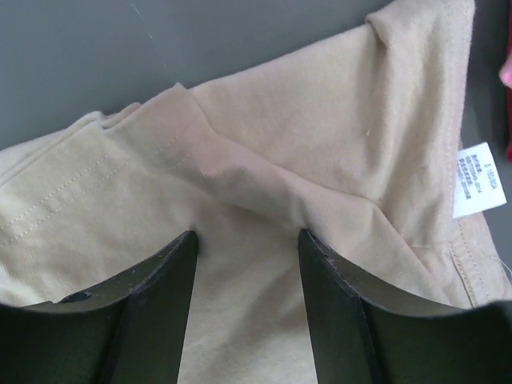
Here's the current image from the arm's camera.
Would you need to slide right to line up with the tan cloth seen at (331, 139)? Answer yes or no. yes
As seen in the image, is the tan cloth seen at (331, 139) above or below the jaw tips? above
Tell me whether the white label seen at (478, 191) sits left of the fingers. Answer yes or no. no
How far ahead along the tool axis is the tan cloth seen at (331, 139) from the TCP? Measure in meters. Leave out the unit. 0.035
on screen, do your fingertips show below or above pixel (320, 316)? above
